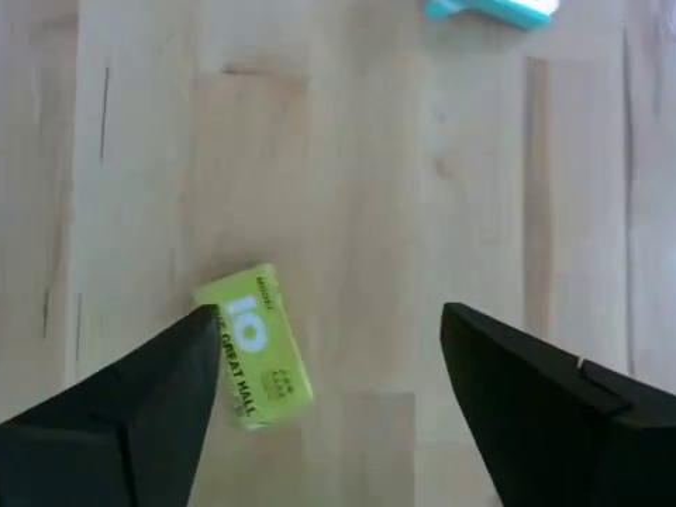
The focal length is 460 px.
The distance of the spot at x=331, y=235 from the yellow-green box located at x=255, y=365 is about 57 millimetres.
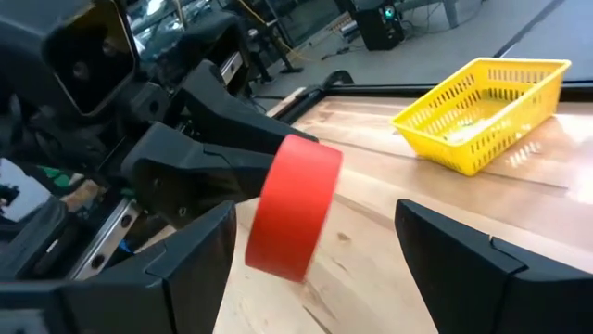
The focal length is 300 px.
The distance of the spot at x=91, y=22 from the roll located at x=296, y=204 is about 115 millimetres.
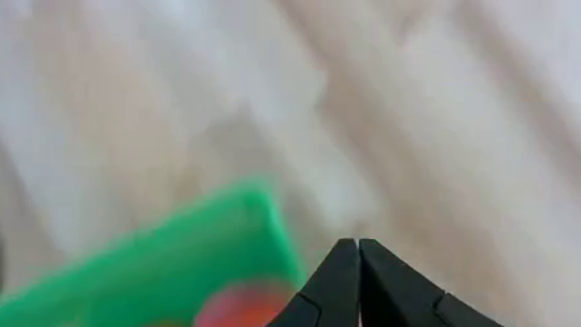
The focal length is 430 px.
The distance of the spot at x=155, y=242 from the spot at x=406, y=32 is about 174 millimetres.
